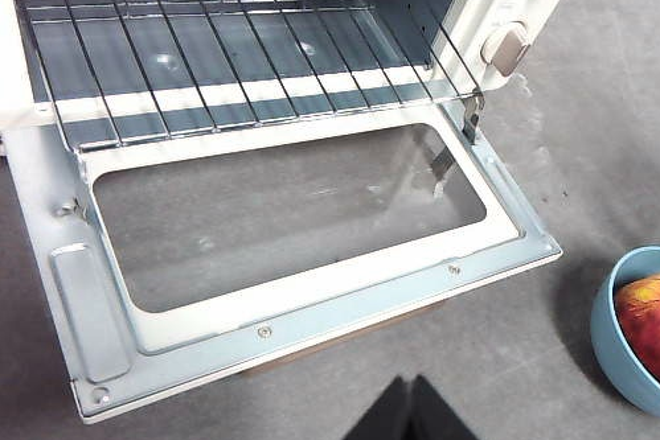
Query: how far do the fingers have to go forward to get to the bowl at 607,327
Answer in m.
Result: About 0.238 m.
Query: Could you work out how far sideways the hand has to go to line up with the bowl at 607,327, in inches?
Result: I'd say 4.9 in right.
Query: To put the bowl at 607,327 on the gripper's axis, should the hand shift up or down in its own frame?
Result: It's down in the gripper's frame.
